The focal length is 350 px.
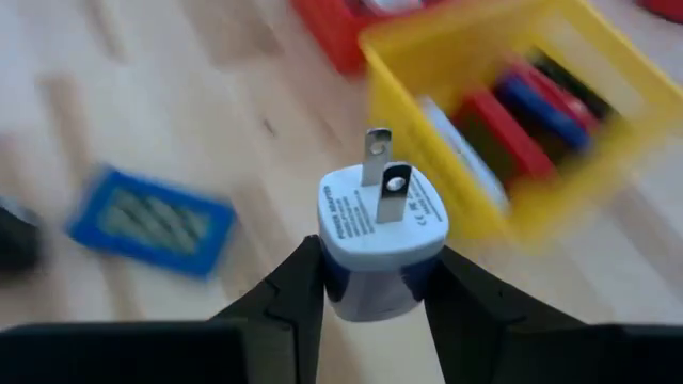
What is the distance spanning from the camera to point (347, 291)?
86 mm

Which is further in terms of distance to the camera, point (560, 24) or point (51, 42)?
point (560, 24)

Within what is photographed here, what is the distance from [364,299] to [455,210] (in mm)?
93

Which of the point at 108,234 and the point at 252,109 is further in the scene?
the point at 252,109

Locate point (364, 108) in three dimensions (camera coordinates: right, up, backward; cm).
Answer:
(1.4, 5.4, -21.9)

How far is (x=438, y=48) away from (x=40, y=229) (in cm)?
21.8

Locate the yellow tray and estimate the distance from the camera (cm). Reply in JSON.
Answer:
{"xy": [555, 149], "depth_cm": 19.6}

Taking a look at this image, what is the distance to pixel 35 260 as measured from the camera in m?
0.148

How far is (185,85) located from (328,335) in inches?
6.26

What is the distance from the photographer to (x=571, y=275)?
196mm

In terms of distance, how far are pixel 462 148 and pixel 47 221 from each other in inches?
7.80

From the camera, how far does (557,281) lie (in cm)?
19.3

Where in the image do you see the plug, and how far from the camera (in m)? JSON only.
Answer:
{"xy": [379, 240], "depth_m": 0.076}

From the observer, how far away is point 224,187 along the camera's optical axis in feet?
0.591

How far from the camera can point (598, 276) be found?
19.9 centimetres

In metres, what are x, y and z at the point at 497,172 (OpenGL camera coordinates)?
(0.085, 0.012, -0.191)

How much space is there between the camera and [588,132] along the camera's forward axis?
19.3 cm

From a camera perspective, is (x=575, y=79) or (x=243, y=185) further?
(x=575, y=79)

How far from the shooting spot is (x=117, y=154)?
17.7cm
